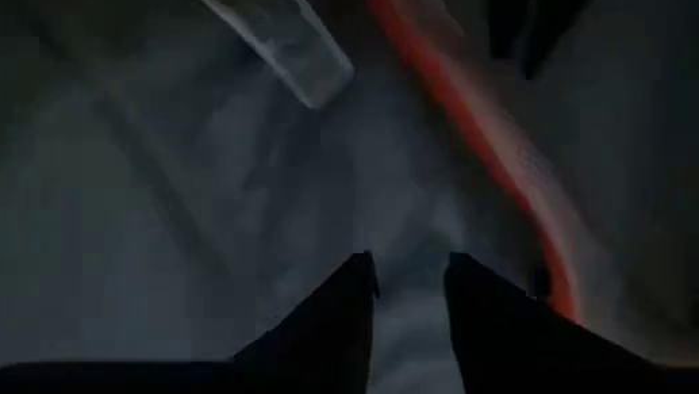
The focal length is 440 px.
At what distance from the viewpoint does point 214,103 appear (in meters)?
0.191

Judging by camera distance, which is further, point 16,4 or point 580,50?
point 580,50

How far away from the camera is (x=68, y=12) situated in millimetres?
177

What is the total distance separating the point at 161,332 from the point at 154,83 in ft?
0.329

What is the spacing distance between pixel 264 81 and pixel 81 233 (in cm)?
9.6

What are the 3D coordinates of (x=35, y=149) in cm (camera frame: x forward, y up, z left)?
(16.5, 1.7, 11.6)

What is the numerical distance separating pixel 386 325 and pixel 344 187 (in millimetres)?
65

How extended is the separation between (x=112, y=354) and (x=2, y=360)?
0.108ft

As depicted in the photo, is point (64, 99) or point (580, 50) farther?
point (580, 50)

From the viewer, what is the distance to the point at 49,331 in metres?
0.157

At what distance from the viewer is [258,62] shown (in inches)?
7.89

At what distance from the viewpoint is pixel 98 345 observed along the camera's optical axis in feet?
0.530

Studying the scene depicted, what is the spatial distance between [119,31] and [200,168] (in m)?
0.065

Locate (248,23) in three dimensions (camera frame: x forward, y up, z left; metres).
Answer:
(0.178, 0.070, 0.041)

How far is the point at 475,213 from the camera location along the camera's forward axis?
22.2 centimetres

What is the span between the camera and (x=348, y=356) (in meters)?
0.062

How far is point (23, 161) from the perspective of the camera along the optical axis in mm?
163

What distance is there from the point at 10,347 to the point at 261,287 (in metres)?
0.086

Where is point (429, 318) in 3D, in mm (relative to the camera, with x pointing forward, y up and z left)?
(205, -57, -38)

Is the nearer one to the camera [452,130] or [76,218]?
[76,218]

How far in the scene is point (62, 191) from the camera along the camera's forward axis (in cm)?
16.6
